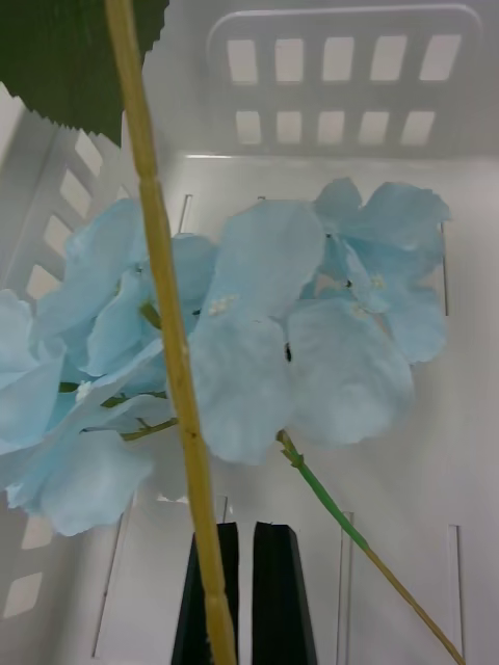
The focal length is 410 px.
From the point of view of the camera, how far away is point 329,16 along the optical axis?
189mm

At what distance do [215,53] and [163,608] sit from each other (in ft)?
0.905

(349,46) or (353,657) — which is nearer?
(353,657)

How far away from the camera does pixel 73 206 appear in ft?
0.648

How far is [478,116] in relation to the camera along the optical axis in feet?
0.739

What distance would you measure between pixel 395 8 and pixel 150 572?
28.6 centimetres

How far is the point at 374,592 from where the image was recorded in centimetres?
17.9

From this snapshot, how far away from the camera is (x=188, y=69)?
0.724 feet

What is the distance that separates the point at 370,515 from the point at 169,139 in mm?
251

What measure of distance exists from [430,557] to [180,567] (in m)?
0.115

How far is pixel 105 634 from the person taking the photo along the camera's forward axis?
0.184m

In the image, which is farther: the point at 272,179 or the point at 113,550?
the point at 272,179

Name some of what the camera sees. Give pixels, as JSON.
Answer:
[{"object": "pale stem", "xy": [165, 343]}]

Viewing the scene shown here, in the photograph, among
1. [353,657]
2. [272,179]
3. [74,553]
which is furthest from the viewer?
[272,179]

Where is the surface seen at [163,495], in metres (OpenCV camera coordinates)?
(-0.042, 0.081, 0.204)

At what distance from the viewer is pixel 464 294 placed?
8.78 inches

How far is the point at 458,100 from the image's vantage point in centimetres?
21.8

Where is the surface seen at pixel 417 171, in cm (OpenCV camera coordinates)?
(10.6, -10.1, 25.2)
